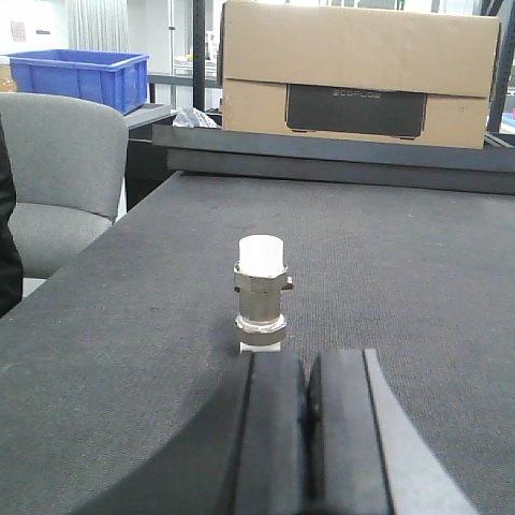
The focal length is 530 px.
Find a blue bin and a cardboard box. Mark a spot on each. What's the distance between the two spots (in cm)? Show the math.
Blue bin: pixel (74, 75), depth ≈ 143.9 cm
Cardboard box: pixel (357, 64), depth ≈ 89.7 cm
Offset in the image plane ≈ 71.8 cm
Depth offset = 143.9 − 89.7 = 54.2 cm
Total distance = √(offset in the image plane² + depth offset²) = √(71.8² + 54.2²) = 90.0 cm
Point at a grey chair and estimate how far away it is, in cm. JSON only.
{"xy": [59, 160], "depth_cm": 110.5}
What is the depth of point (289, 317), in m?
0.474
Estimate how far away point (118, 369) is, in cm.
38.7
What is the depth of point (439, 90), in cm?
90.9
